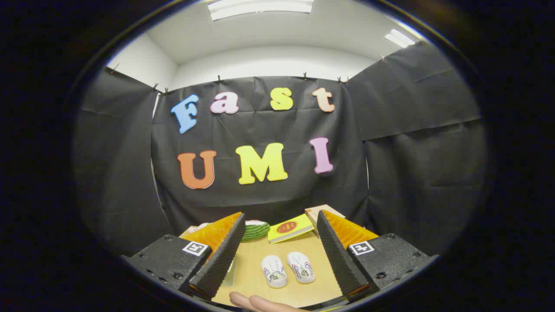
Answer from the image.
Compute the depth of pixel 271,218 in camera coordinates. Reply in plain English.
Around 37 inches.

Checking: how far is pixel 302,151 from my camera right now? Reply in plain English.
41 inches from the camera.

Nearer to camera: pixel 290,149, or pixel 277,59? Reply in plain English.
pixel 290,149

Estimate the camera's range to pixel 313,128. Reply in plain English.
It's roughly 42 inches from the lens.

Range to pixel 285,164? Reply in plain English.
I'd say 40 inches.

